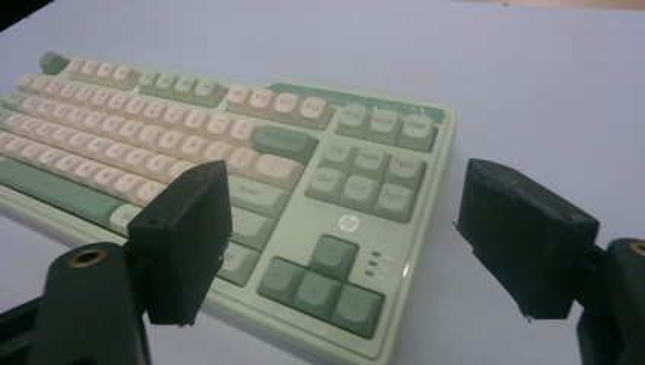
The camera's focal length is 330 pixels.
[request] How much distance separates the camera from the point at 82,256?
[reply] About 67 mm.
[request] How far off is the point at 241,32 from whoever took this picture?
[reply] About 355 mm.
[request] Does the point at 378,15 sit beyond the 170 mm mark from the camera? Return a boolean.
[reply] True
